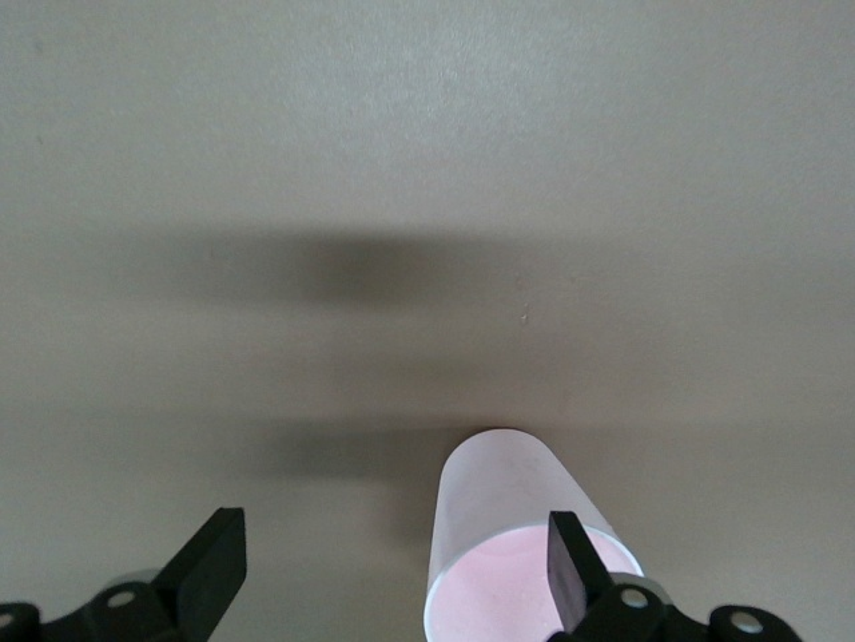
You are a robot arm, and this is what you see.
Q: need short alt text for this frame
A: Black gripper fingers beside a pale cup-like object on a plain surface.
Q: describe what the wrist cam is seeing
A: A pale cylinder that looks like a cup, with a pinkish end facing the camera, is near the black gripper's right finger on a plain grey-beige surface.
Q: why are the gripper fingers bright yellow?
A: They aren't, they're black.
Q: What move in the plane perpendicular to the gripper's axis makes the tool tip face the cup @ x=513, y=528 head-on? Answer in centimeters.
A: That's 3.6 centimeters to the right and 0.0 centimeters down.
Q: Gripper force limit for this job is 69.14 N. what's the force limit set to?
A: 69.14 N
